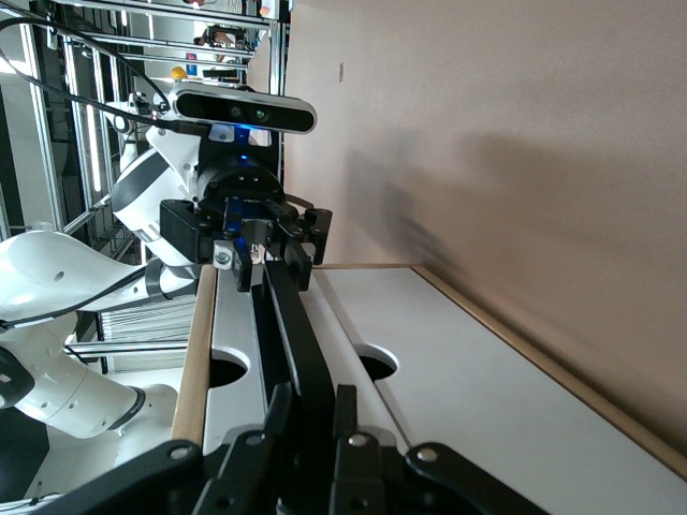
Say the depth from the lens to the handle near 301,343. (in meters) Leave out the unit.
0.171

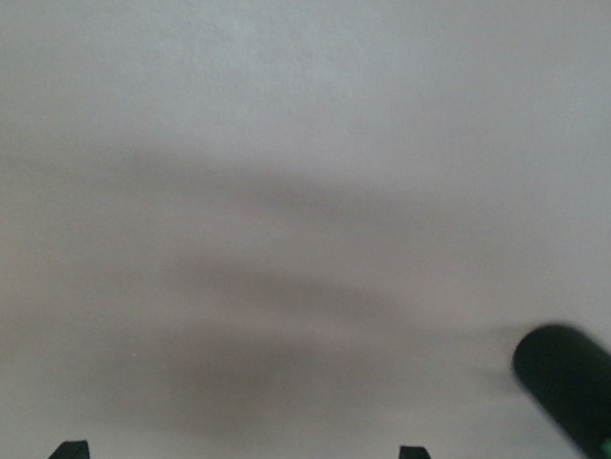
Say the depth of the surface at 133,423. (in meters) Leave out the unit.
0.590

